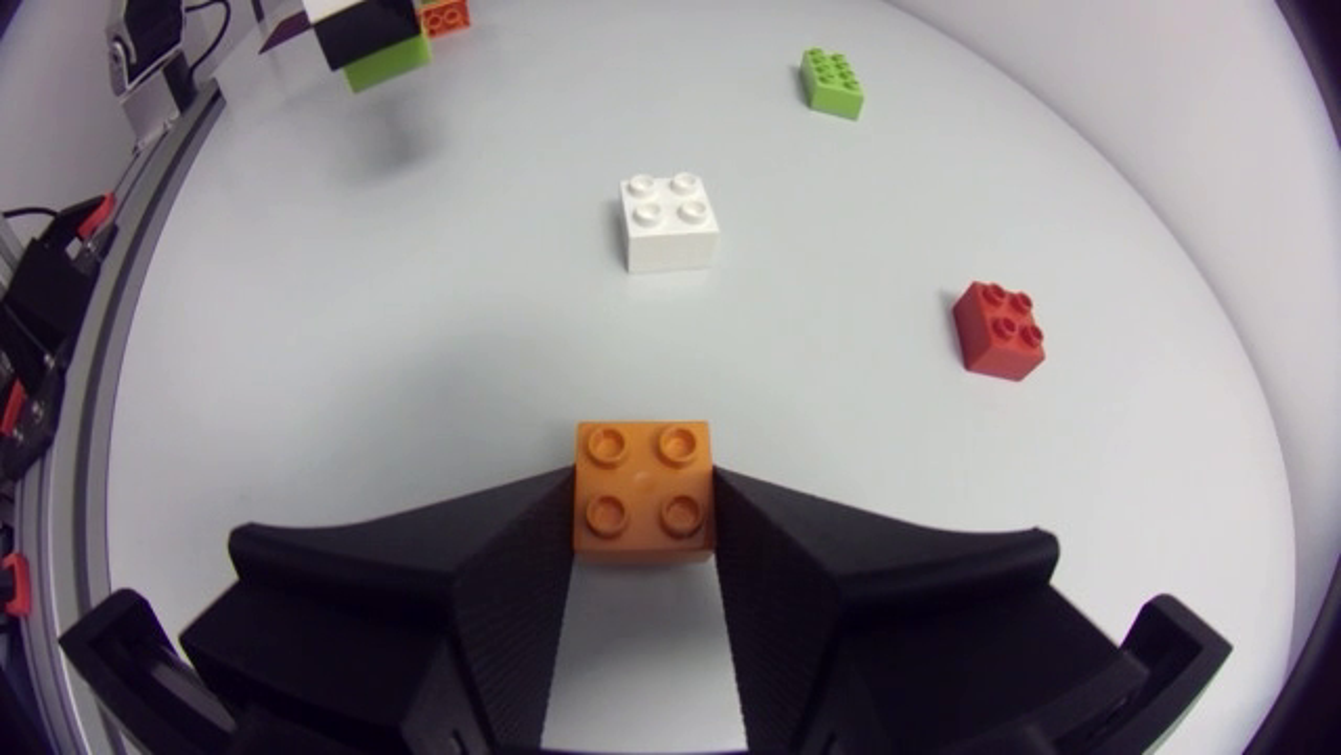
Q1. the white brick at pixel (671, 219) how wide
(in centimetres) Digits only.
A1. 3.3

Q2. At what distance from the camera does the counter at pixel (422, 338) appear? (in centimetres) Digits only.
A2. 15.3

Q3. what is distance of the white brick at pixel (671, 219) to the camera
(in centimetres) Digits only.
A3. 16.0

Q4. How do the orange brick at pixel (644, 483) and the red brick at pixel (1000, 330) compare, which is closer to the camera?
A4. orange brick

